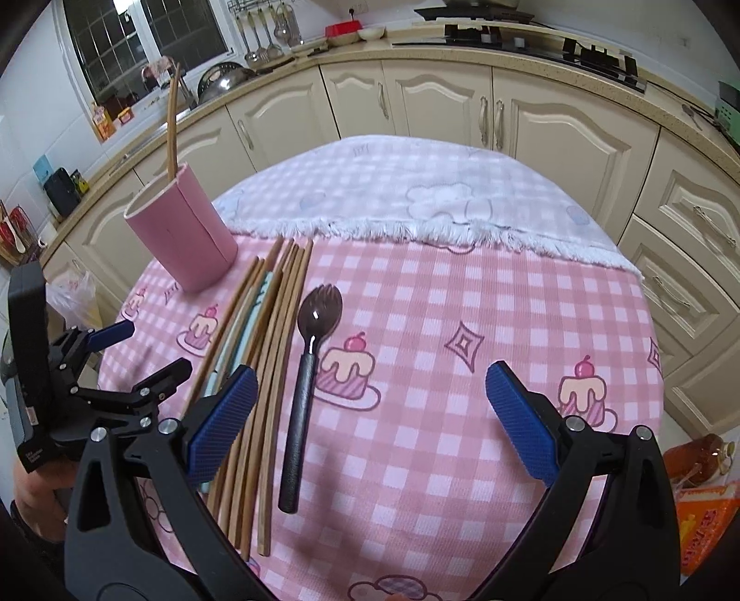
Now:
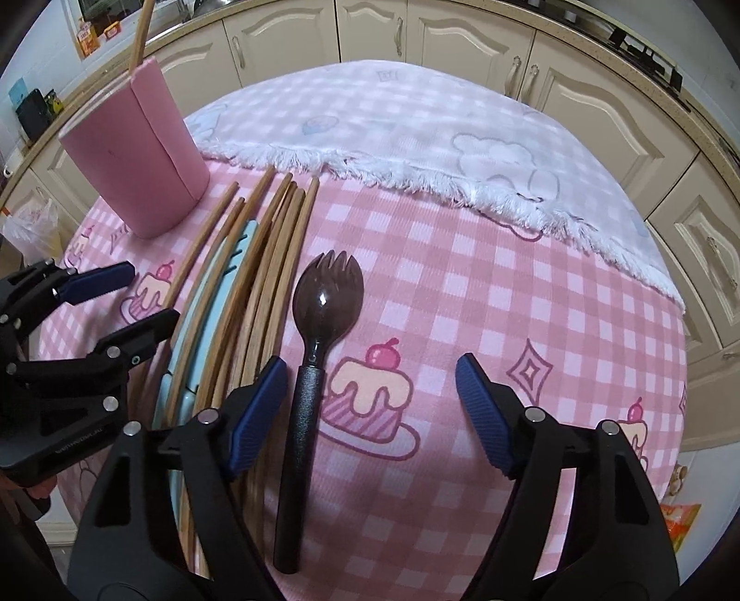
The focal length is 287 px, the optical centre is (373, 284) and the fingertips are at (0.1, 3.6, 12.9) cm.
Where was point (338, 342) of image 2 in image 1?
[326, 338]
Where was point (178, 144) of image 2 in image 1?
[213, 224]
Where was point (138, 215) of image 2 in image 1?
[189, 275]
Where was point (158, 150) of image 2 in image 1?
[201, 229]
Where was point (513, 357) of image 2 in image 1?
[449, 334]
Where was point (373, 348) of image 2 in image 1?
[348, 339]
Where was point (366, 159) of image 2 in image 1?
[342, 221]
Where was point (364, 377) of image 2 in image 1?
[342, 358]
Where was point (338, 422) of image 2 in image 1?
[326, 388]
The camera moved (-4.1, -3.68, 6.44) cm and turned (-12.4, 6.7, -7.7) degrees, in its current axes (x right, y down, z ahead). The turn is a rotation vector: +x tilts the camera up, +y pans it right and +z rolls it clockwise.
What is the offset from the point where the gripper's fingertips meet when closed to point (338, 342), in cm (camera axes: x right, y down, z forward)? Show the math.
Match in image 1: (326, 338)
Lens distortion: small
Without the rotation = (326, 338) rotated by (12.4, -6.7, 7.7) degrees = (289, 267)
Parallax in y = 267 - 342 = -75 px
Pixels from centre = 267 - 284 = -17 px
Depth = (focal length × move down - pixels from centre × move ahead) / parallax = (287 × (-3.68) - (-17) × 6.44) / (-75) = (-1056.16 - (-109.48)) / (-75) = -946.68 / (-75) = 12.6 cm
Right of the camera = (x - centre x) × depth / focal length = (338 - 373) × 12.6 / 287 = -1.5 cm
Down from the camera = (y - centre y) × depth / focal length = (342 - 284) × 12.6 / 287 = 2.5 cm
From the fingertips = (right, down, depth) - fingertips = (-1.5, 2.5, 12.6) - (0.1, 3.6, 12.9) = (-1.6, -1.1, -0.3) cm
If I closed now, would that point be between the fingertips? maybe
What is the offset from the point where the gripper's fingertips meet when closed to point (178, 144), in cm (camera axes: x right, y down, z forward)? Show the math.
Match in image 1: (213, 224)
Lens distortion: too large to triangulate
Estimated depth ≈ 13.6 cm
Right of the camera ≈ -12.6 cm
Down from the camera ≈ -9.1 cm
From the fingertips = (right, down, depth) - fingertips = (-12.6, -9.1, 13.6) - (0.1, 3.6, 12.9) = (-12.7, -12.7, 0.7) cm
If I closed now, would that point be between the fingertips? no
